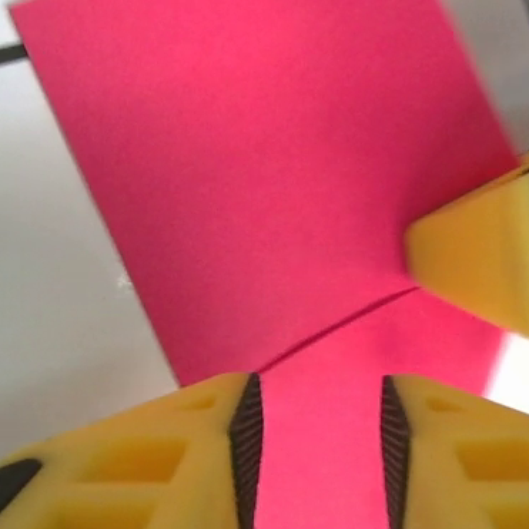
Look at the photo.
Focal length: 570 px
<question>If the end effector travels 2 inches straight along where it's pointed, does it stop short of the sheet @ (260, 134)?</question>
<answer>Yes</answer>
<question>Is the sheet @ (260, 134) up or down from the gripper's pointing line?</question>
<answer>Up</answer>
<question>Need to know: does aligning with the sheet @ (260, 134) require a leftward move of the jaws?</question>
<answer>Yes</answer>
